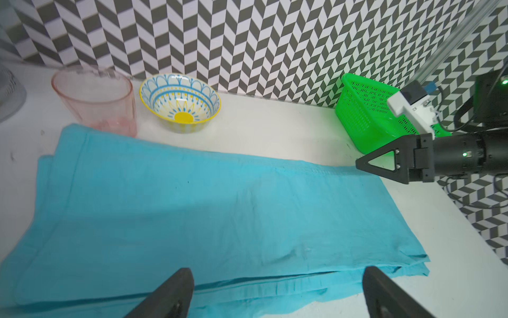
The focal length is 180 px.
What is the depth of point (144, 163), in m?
0.27
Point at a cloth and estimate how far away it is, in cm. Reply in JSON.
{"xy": [277, 230], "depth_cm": 28.5}
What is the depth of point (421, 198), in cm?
48.2
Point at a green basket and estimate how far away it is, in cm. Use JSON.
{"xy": [373, 127], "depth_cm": 45.2}
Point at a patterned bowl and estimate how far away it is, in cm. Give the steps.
Pixel: (184, 102)
Endpoints: (161, 118), (196, 79)
Size in pixels = √((196 − 161)² + (118 − 79)²) = 52 px
Real size ≈ 11.0 cm
Distance from the camera = focal length × real size ÷ size in pixels = 180 × 11.0 ÷ 52 = 38.1 cm
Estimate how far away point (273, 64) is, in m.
0.46
